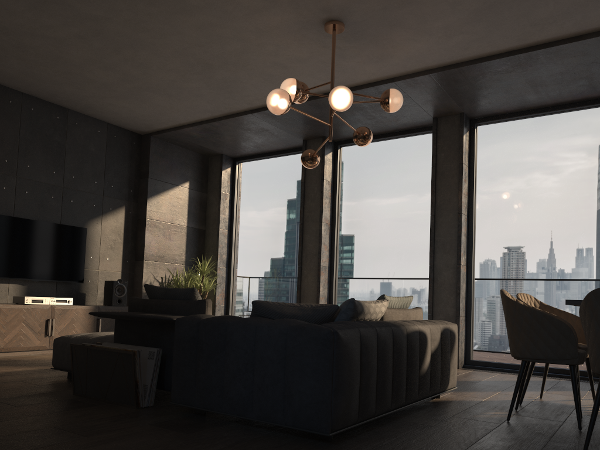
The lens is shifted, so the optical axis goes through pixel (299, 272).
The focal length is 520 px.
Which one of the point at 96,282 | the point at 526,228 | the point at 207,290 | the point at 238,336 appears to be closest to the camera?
the point at 238,336

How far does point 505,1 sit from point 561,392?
127 inches

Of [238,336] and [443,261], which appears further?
[443,261]

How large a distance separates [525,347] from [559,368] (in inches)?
111

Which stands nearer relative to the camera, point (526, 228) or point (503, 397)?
point (503, 397)

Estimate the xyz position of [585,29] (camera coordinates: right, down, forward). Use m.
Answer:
(2.38, -2.02, 4.31)

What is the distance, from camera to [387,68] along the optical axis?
5.17 metres

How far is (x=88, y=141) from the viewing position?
270 inches

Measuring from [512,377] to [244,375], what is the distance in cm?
372

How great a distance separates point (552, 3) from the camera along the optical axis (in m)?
3.96

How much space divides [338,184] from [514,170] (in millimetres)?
2356

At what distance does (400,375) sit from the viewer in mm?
3080

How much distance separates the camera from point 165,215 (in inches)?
303

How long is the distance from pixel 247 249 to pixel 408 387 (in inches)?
210

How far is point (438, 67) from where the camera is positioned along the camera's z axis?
5092mm

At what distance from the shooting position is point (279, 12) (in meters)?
4.24

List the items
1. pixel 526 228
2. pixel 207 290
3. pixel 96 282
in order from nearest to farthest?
pixel 526 228 → pixel 96 282 → pixel 207 290

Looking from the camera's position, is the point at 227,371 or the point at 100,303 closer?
the point at 227,371

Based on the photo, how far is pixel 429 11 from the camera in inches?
163

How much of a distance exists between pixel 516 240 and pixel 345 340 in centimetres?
417

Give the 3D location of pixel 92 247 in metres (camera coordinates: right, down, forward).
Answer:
(-2.77, -0.33, 6.91)

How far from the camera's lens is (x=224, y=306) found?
8.27 m

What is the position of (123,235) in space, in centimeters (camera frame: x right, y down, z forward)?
(-249, -52, 732)
